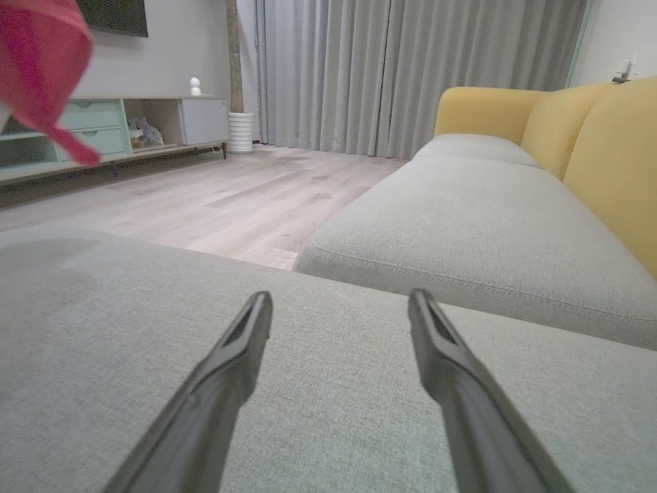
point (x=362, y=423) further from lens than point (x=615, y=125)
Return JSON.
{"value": false}
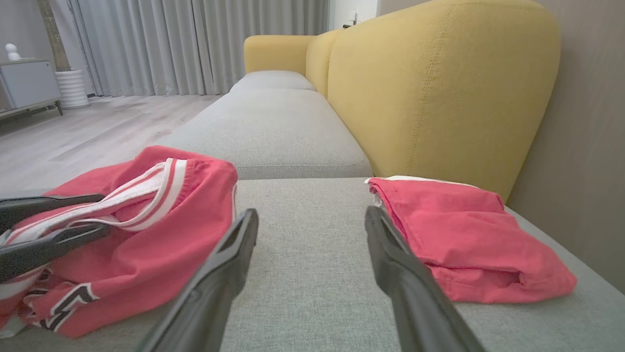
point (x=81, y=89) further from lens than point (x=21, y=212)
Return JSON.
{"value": true}
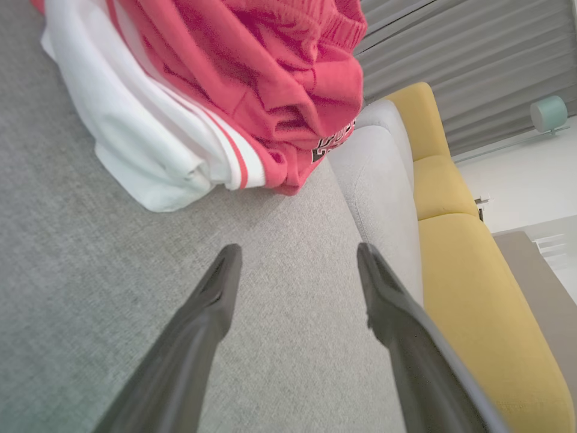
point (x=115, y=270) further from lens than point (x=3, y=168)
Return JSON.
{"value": true}
